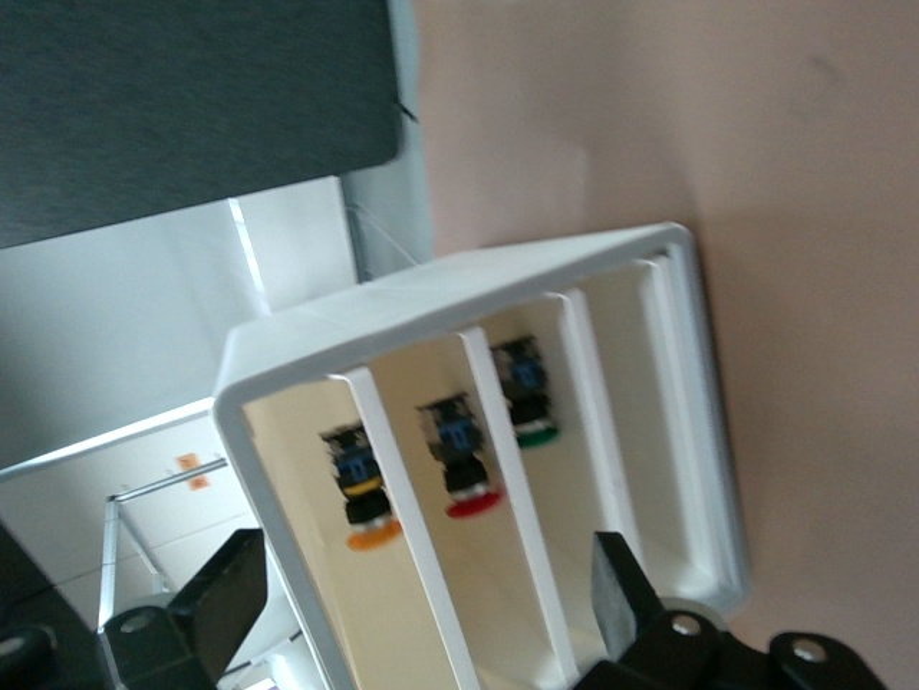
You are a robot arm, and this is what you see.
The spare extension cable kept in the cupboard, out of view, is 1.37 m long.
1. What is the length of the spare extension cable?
1.37 m
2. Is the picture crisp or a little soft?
A little soft and blurry
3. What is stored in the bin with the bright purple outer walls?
The bin's outer walls are white, not purple, and it holds small parts with coloured caps.
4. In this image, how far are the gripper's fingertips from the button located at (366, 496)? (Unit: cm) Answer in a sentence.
The distance separating the button located at (366, 496) from the fingertips is 19.2 cm.
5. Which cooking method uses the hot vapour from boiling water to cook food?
Steaming
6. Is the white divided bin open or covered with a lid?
The white bin is open, with no lid on it.
